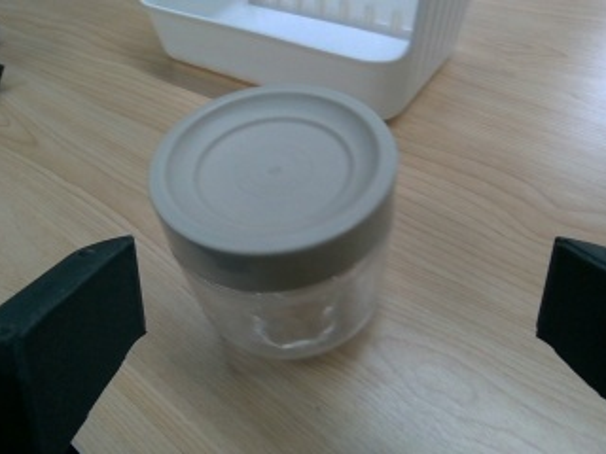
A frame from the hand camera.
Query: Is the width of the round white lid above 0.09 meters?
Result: no
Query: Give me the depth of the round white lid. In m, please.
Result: 0.135
